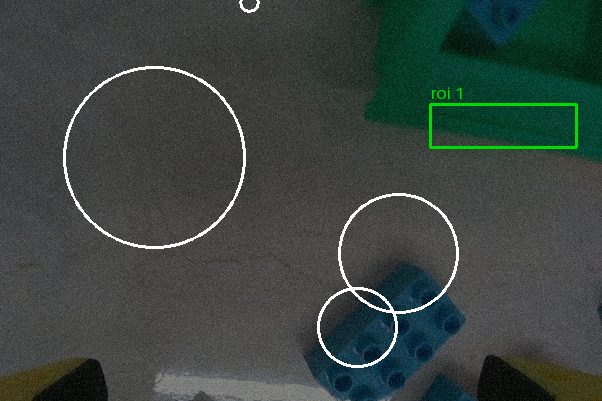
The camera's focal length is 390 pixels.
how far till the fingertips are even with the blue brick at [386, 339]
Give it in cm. 5.5 cm.
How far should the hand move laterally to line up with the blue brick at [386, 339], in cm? Right: 3.9 cm.
